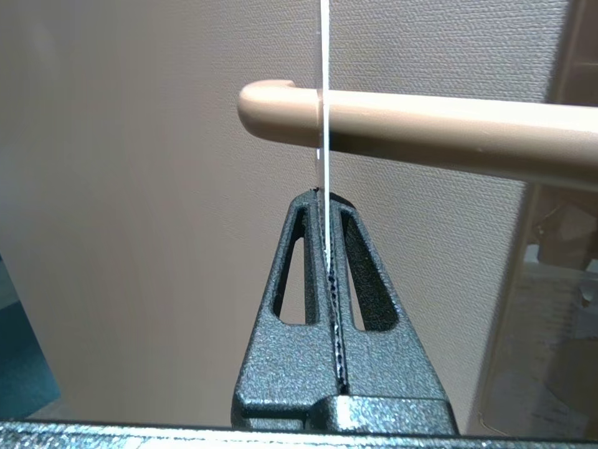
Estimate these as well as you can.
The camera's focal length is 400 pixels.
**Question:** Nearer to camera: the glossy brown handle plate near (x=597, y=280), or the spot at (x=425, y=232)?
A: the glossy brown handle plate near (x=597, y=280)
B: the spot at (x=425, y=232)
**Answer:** A

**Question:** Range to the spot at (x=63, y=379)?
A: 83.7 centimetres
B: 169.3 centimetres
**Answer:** A

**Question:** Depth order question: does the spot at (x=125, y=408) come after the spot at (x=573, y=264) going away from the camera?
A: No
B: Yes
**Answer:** B

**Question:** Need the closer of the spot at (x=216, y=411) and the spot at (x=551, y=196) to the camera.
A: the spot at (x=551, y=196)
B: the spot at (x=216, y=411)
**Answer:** A

